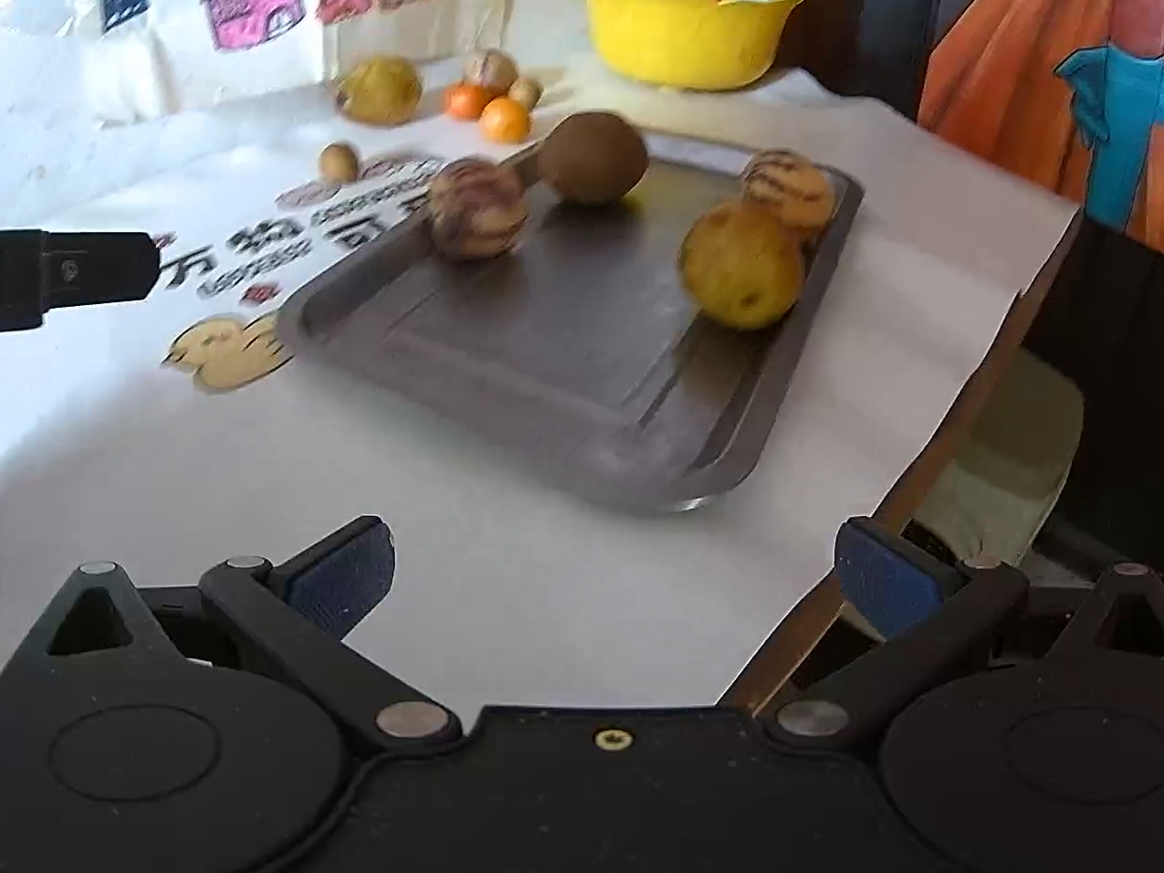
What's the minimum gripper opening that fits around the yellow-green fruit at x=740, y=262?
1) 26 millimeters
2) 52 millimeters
2
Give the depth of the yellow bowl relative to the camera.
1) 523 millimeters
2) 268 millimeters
1
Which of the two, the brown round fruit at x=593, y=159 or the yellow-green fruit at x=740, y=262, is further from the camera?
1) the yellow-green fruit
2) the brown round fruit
2
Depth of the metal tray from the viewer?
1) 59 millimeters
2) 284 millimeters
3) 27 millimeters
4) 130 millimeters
2
